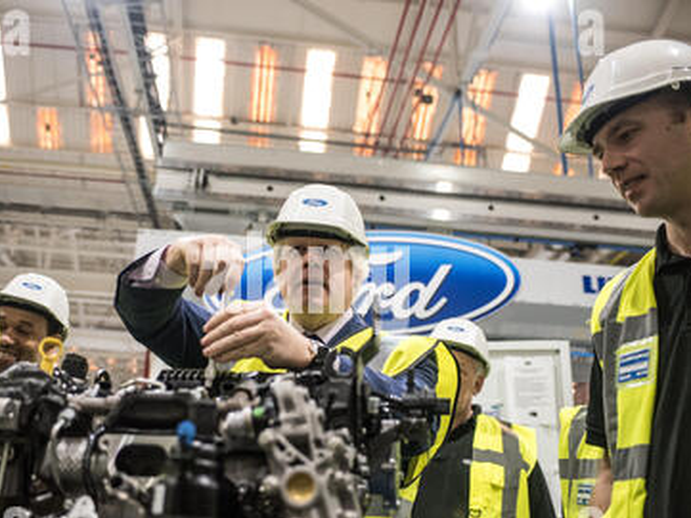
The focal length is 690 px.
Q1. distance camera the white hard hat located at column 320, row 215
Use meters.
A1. 1.684 m

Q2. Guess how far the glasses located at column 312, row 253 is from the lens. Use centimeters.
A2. 158.4 cm

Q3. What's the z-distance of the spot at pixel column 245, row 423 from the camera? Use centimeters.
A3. 98.8 cm

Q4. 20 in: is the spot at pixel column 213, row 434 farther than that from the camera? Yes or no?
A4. yes

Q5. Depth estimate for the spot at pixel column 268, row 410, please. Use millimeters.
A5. 995 mm

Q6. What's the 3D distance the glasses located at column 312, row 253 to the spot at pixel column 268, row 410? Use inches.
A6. 25.6 in

